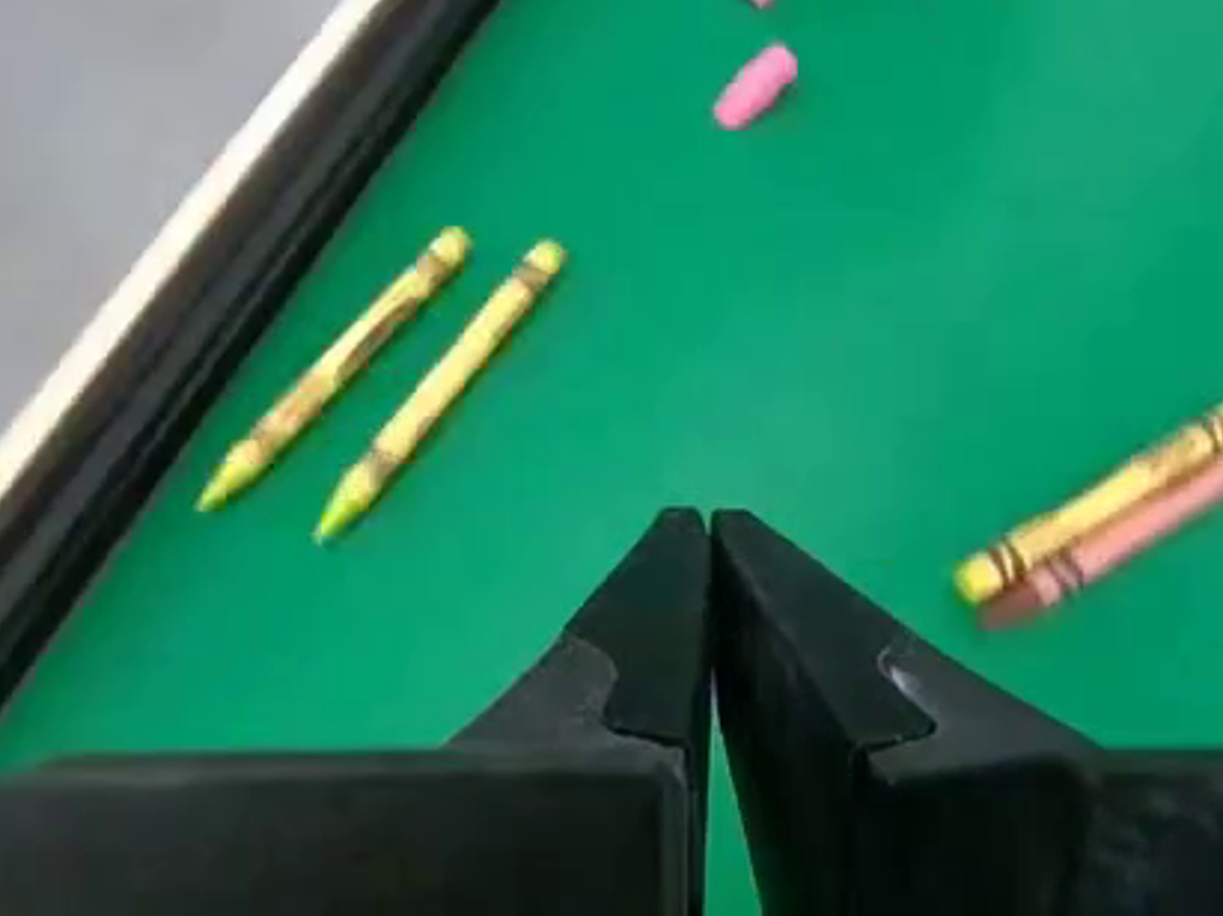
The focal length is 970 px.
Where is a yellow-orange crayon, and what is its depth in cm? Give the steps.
Pixel: (400, 301)
Endpoints: (200, 509), (466, 232)
Size in the image = sqrt((466 - 200)**2 + (509 - 232)**2) = 384 px
Physical size ~ 10.1 cm
Depth = focal length * physical size / size in the image = 970 * 10.1 / 384 = 25.5 cm
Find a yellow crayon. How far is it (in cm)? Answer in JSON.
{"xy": [1206, 438], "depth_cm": 22.7}
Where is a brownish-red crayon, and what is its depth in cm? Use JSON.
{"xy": [1153, 518], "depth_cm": 22.0}
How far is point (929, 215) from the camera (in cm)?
26.6
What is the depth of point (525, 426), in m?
0.249
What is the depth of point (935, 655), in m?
0.071
